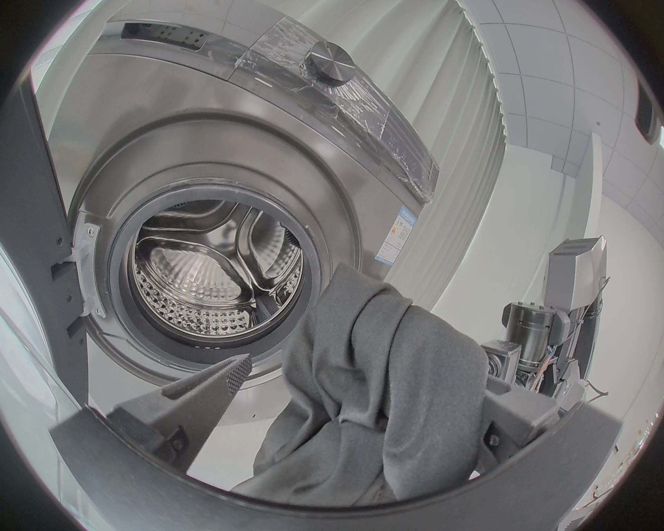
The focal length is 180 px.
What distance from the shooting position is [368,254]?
31.0 cm

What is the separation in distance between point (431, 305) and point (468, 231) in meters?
1.07

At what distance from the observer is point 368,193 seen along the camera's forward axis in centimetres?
25.0

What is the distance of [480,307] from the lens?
1.83 meters

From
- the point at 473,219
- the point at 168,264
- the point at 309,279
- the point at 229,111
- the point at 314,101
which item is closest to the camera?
the point at 229,111

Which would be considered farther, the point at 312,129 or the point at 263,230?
the point at 263,230

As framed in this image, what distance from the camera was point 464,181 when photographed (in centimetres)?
121.4

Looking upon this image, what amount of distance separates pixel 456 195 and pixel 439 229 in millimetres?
323

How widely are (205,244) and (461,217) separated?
195.2 cm

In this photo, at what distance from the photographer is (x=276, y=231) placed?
524mm

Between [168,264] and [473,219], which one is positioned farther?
[473,219]

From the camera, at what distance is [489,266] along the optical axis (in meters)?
1.81

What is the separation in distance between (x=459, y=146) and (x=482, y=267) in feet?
5.36

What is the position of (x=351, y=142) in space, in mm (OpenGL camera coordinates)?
(25, 154, -198)

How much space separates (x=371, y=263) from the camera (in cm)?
32.5

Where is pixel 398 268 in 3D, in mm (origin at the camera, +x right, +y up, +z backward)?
(488, -23, -1257)

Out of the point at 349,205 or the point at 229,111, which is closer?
the point at 229,111

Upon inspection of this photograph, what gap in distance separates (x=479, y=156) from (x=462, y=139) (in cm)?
47.1

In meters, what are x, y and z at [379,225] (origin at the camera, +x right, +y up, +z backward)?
(0.079, 0.068, -0.291)

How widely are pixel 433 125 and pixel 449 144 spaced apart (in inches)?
9.59

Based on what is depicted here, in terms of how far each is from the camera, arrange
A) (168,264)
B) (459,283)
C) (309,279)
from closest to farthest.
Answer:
(309,279), (168,264), (459,283)

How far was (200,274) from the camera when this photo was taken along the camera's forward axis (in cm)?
44.3

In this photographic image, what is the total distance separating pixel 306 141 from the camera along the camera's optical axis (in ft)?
0.58
